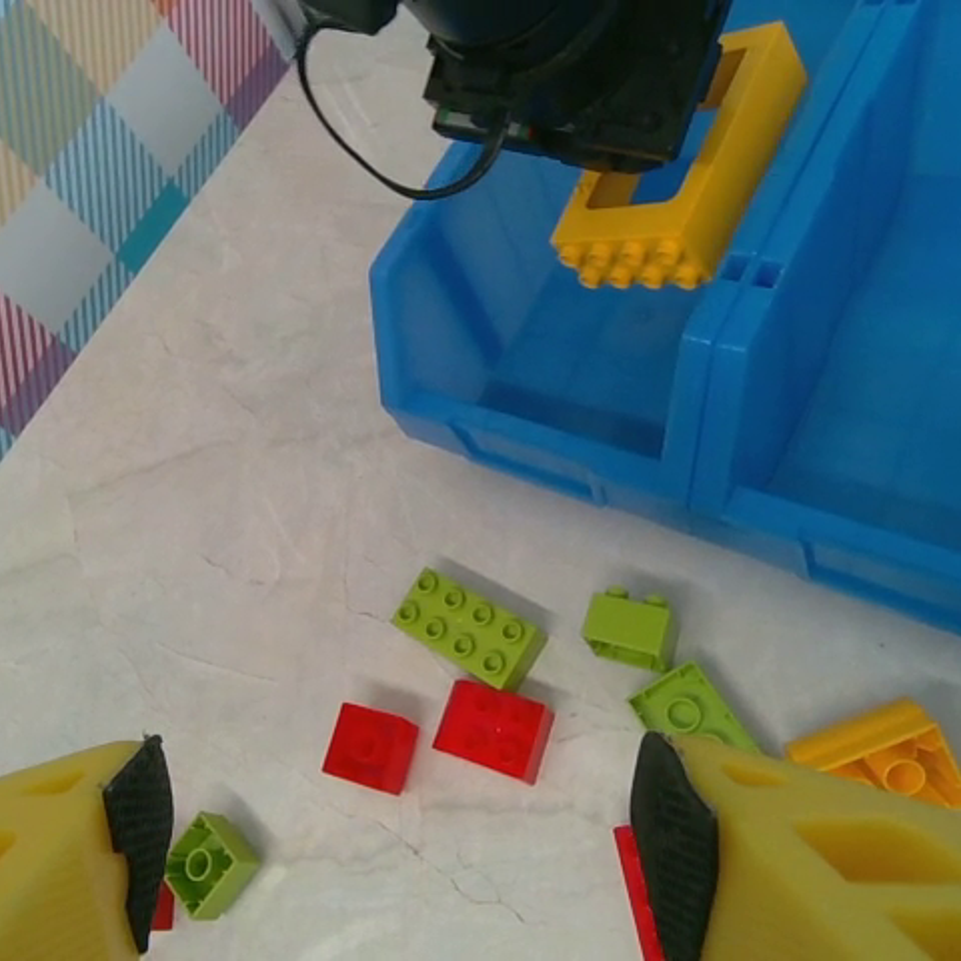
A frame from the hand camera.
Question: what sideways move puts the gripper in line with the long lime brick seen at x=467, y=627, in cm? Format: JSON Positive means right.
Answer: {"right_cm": 3}

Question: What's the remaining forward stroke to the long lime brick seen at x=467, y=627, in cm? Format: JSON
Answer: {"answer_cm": 22}

